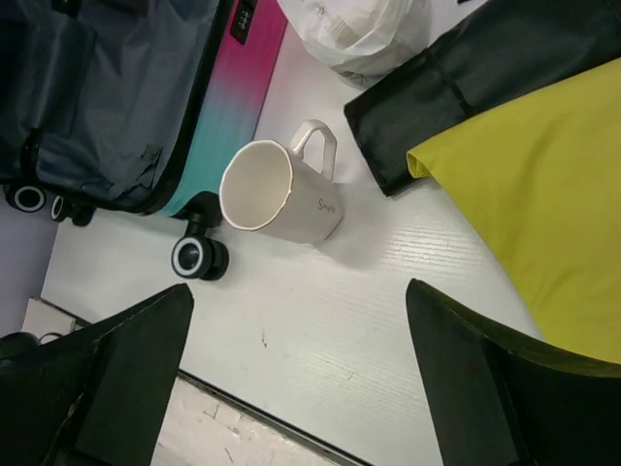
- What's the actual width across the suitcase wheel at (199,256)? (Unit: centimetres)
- 6.9 centimetres.
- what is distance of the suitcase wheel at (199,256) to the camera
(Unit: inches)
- 18.0 inches.
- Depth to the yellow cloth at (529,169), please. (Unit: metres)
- 0.290 metres.
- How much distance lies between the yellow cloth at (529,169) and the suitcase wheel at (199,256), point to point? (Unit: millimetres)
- 352 millimetres.
